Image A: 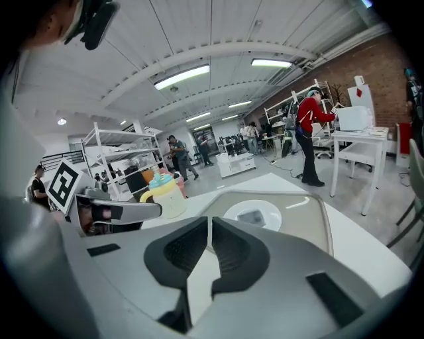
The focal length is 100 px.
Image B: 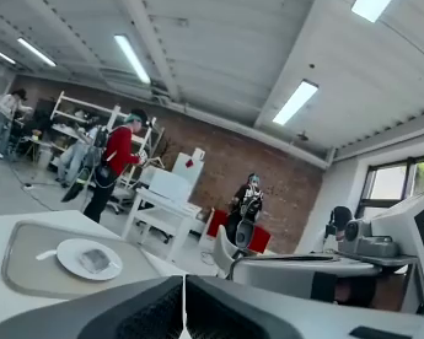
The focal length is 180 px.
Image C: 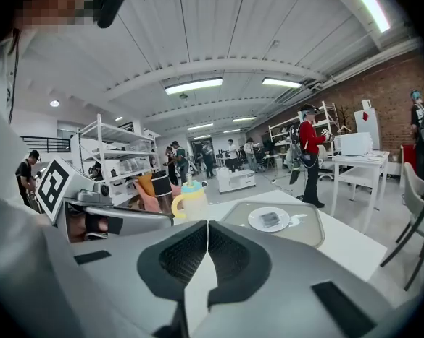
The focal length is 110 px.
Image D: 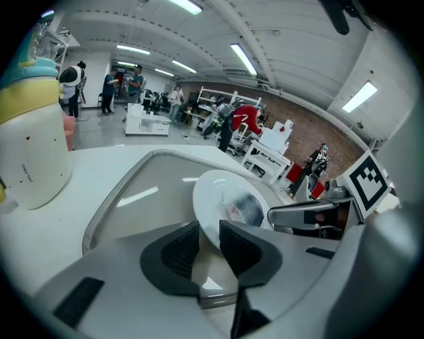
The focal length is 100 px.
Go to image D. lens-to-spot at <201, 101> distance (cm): 425
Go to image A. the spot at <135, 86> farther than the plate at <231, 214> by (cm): 134
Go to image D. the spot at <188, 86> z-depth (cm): 495
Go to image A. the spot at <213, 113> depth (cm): 473
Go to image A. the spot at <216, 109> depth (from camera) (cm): 465
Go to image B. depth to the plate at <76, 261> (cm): 31
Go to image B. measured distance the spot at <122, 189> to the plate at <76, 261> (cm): 327
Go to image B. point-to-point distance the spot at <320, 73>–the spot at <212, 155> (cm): 264
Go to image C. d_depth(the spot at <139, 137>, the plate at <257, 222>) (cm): 195
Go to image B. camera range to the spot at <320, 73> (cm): 214
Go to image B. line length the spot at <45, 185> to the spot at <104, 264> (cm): 327
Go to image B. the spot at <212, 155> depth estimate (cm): 419
